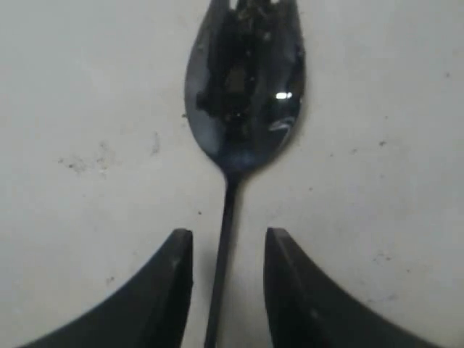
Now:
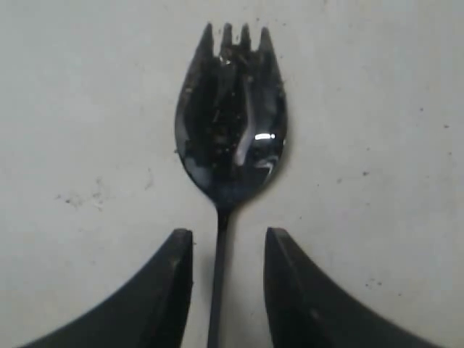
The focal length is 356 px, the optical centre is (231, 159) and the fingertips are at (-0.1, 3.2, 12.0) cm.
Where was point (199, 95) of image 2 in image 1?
[212, 53]
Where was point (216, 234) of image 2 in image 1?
[222, 209]
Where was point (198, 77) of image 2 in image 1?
[211, 33]
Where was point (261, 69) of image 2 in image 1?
[280, 22]
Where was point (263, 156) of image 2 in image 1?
[278, 117]
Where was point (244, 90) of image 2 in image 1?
[260, 48]
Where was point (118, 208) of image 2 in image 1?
[123, 175]
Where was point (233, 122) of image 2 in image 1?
[247, 84]
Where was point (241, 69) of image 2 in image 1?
[258, 24]
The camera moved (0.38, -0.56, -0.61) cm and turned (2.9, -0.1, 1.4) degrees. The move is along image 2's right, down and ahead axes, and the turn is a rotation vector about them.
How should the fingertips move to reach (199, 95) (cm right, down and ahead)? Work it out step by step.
Match in image 1: (212, 53)
Lens distortion: small
With the camera's turn undone = (212, 53) rotated by (-2.9, 0.1, -1.4) degrees = (211, 73)
Disparity in y = 73 - 95 = -22 px
Pixels from centre = 73 - 159 = -86 px
Depth = (focal length · move down - pixels from centre · move ahead) / disparity = (356 · (-0.56) - (-86) · (-0.61)) / (-22) = (-199.36 - 52.46) / (-22) = -251.82 / (-22) = 11.4 cm
Right of the camera = (x - centre x) · depth / focal length = (199 - 231) · 11.4 / 356 = -1.0 cm
Down from the camera = (y - centre y) · depth / focal length = (95 - 159) · 11.4 / 356 = -2.0 cm
From the fingertips = (right, down, depth) - fingertips = (-1.0, -2.0, 11.4) - (-0.1, 3.2, 12.0) = (-0.9, -5.2, -0.6) cm
Would closing now pinch that exact spot? no
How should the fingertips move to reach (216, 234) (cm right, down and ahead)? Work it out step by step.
Match in image 1: (222, 209)
Lens distortion: small
With the camera's turn undone = (222, 209) rotated by (-2.9, 0.1, -1.4) degrees = (224, 228)
Disparity in x = 224 - 216 = 8 px, too small to triangulate
Depth by eye ≈ 14.2 cm
Right of the camera = (x - centre x) · depth / focal length = (216 - 231) · 14.2 / 356 = -0.6 cm
Down from the camera = (y - centre y) · depth / focal length = (234 - 159) · 14.2 / 356 = 3.0 cm
From the fingertips = (right, down, depth) - fingertips = (-0.6, 3.0, 14.2) - (-0.1, 3.2, 12.0) = (-0.5, -0.2, 2.2) cm
Would closing now pinch that exact spot? no
